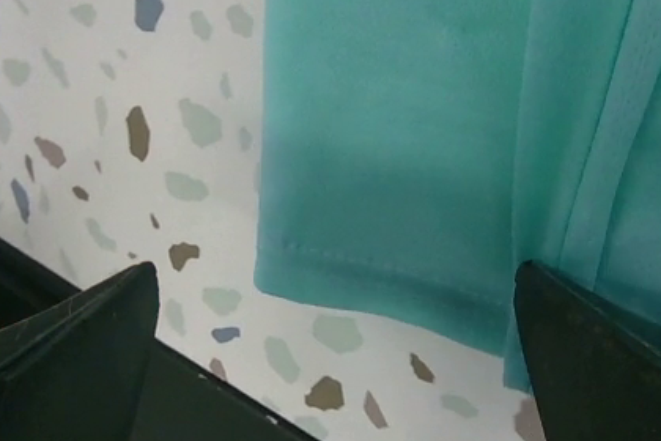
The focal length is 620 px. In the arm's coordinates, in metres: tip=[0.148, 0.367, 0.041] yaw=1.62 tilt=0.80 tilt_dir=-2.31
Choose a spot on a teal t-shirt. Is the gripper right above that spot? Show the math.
Teal t-shirt: pixel (551, 40)
Where the gripper would land: (386, 250)
Error right in the picture ≈ 0.038 m
Error up in the picture ≈ 0.056 m
Picture right, in the arm's axes = (cos(yaw), sin(yaw)) = (cos(1.62), sin(1.62)) = (-0.049, 0.999)
Picture up, in the arm's axes = (-sin(yaw), cos(yaw)) = (-0.999, -0.049)
Move = error right × picture right + error up × picture up = 0.038 × (-0.049, 0.999) + 0.056 × (-0.999, -0.049) = (-0.058, 0.035) m
Goal = tip + move = (0.148, 0.367) + (-0.058, 0.035) = (0.090, 0.402) m
Length of the move = √((-0.058)² + 0.035²) = 0.068 m
Lined up (within 0.02 m)? 0.068 ≥ 0.02, so no
